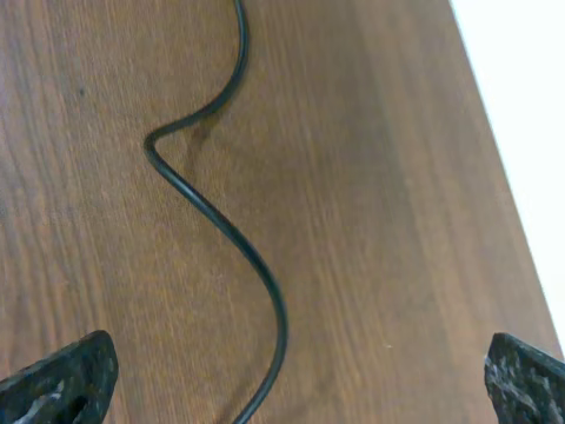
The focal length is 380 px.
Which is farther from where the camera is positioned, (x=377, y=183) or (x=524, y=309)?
(x=524, y=309)

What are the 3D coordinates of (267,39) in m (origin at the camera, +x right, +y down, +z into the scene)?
(-0.011, -0.135, 0.299)

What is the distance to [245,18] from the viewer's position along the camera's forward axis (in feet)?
0.966

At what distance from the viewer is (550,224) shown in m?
0.354

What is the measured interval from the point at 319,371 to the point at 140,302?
11.9 cm

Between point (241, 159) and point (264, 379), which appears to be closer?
point (264, 379)

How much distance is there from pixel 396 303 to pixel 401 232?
5.7cm

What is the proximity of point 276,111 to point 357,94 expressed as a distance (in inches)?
3.31

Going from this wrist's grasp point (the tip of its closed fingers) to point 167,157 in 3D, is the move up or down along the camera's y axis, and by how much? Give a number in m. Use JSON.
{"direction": "up", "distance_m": 0.068}

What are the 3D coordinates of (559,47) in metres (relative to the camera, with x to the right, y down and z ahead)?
(0.252, -0.149, 0.331)

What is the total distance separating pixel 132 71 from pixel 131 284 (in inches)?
5.24

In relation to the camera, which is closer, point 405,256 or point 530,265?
point 405,256

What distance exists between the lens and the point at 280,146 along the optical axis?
0.911 feet

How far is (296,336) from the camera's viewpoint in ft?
0.803

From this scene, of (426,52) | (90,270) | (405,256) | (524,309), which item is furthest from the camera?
(426,52)

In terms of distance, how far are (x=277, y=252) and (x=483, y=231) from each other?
8.39 inches

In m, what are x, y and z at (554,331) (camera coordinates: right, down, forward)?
(0.265, 0.116, 0.355)

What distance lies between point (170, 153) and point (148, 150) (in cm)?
1.2

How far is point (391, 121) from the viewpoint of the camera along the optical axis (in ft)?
1.097

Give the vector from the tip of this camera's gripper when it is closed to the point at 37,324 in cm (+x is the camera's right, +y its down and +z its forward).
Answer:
(-12.4, 2.0, 9.6)

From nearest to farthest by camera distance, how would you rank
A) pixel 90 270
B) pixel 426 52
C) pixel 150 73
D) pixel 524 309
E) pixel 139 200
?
1. pixel 90 270
2. pixel 139 200
3. pixel 150 73
4. pixel 524 309
5. pixel 426 52

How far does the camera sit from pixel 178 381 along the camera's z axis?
0.687 feet

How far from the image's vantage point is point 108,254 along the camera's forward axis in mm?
212

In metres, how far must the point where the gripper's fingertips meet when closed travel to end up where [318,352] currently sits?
0.165

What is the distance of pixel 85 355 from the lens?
0.084 meters

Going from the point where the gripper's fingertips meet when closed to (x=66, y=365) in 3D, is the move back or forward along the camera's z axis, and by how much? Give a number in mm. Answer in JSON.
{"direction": "back", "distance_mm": 17}

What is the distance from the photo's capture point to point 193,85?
26.1 cm
